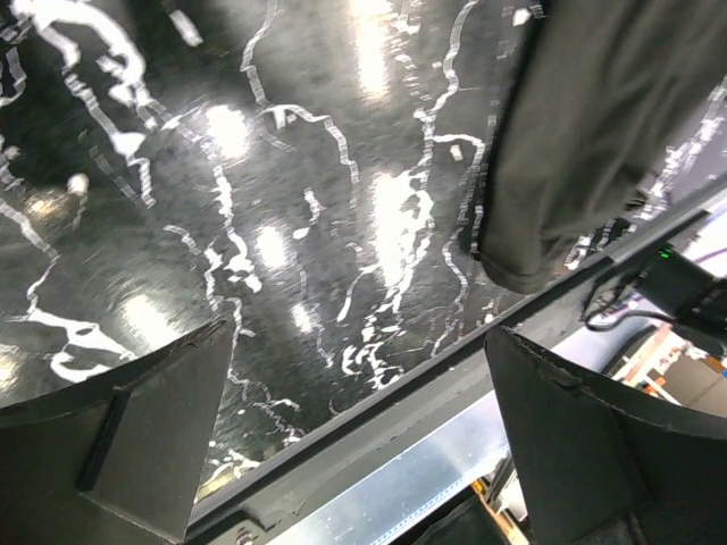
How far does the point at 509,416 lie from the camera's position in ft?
0.411

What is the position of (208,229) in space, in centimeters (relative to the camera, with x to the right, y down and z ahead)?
(-6.3, -1.9, 17.7)

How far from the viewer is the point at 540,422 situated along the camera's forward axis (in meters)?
0.105

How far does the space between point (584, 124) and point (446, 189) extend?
0.097 metres

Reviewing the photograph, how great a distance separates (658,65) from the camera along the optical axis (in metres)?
0.264

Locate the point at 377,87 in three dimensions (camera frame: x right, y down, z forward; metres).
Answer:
(0.005, -0.076, 0.178)

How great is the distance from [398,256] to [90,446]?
20.0cm

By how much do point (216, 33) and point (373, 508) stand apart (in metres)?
0.583

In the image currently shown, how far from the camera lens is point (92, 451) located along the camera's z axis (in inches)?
2.90

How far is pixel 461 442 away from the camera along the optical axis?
607 mm

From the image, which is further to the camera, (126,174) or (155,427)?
(126,174)

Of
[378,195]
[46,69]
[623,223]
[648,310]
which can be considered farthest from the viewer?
[648,310]

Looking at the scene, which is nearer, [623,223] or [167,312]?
[167,312]

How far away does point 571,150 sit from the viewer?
0.885 ft

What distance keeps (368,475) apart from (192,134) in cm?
42.1

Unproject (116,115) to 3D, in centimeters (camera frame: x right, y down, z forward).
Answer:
(-7.6, -4.9, 13.4)

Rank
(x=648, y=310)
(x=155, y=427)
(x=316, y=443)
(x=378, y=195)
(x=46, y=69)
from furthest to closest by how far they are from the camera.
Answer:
1. (x=648, y=310)
2. (x=316, y=443)
3. (x=378, y=195)
4. (x=46, y=69)
5. (x=155, y=427)

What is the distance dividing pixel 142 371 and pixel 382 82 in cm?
14.0

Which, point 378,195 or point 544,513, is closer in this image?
point 544,513

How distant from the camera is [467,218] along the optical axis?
272 mm

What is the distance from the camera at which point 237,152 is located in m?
0.163

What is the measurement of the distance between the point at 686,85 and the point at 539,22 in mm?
170

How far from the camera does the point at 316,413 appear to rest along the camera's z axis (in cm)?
32.9
